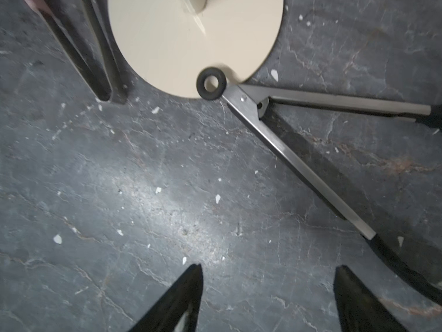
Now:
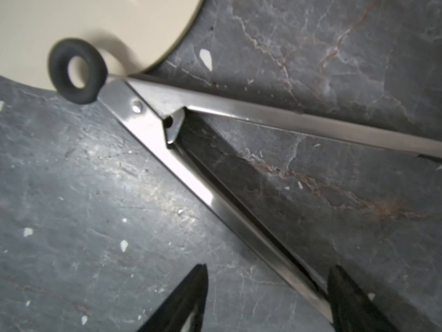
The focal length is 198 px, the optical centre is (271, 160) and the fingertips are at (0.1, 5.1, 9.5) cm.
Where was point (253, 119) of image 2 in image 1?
[308, 100]
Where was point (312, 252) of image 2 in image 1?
[349, 201]
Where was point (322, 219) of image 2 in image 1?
[354, 174]
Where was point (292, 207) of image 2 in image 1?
[332, 166]
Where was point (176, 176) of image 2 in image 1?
[262, 138]
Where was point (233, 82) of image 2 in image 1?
[291, 86]
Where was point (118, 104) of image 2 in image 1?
[233, 97]
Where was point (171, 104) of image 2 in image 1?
[262, 95]
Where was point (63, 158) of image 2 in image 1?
[187, 139]
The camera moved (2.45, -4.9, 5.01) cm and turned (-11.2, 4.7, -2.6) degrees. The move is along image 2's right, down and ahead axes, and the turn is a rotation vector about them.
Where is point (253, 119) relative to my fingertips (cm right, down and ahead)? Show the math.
Same point in image 1: (308, 100)
Lens distortion: small, but non-square pixels can throw off triangulation
Estimated depth ≈ 8.5 cm
Right of the camera = (x - centre x) × depth / focal length = (253 - 271) × 8.5 / 198 = -0.8 cm
Down from the camera = (y - centre y) × depth / focal length = (119 - 160) × 8.5 / 198 = -1.8 cm
Offset = (right, down, depth) - fingertips = (-0.8, -1.8, 8.5) - (0.1, 5.1, 9.5) = (-0.9, -6.9, -1.0) cm
Would the fingertips close on that exact spot? no
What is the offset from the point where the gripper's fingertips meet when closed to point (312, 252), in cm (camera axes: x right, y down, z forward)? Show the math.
Same point in image 1: (349, 201)
Lens distortion: small
Corrected for the turn = (349, 201) rotated by (11.2, -4.7, 2.6) degrees = (328, 164)
Disparity in y = 164 - 252 = -88 px
Pixels from centre = 164 - 160 = 4 px
Depth = (focal length × move down - pixels from centre × move ahead) / disparity = (198 × (-4.9) - 4 × 5.01) / (-88) = (-970.2 - 20.04) / (-88) = -990.24 / (-88) = 11.3 cm
Right of the camera ≈ 2.3 cm
Down from the camera ≈ 4.9 cm
Offset = (right, down, depth) - fingertips = (2.3, 4.9, 11.3) - (0.1, 5.1, 9.5) = (2.2, -0.2, 1.8) cm
Would the fingertips close on that exact spot? no
